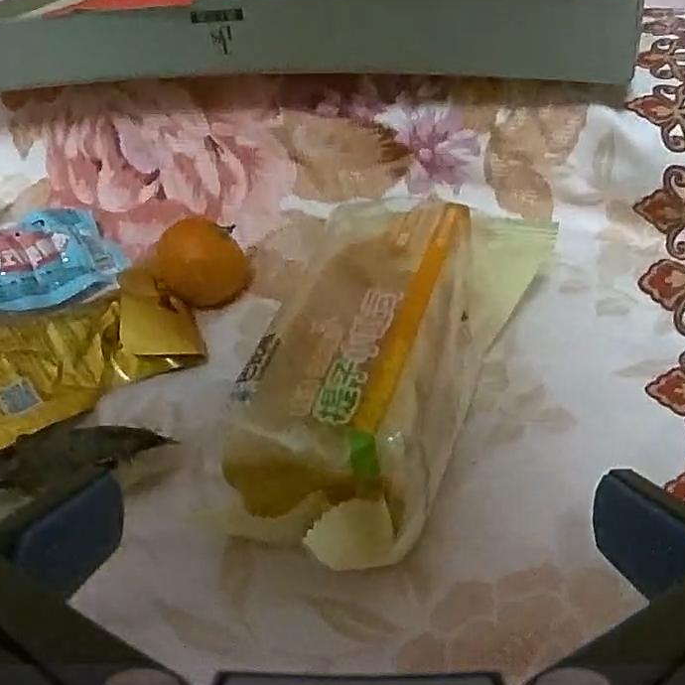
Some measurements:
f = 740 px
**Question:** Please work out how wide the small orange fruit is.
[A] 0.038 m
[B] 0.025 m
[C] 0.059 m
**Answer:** [A]

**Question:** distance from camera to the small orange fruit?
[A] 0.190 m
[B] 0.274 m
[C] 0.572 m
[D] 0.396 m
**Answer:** [B]

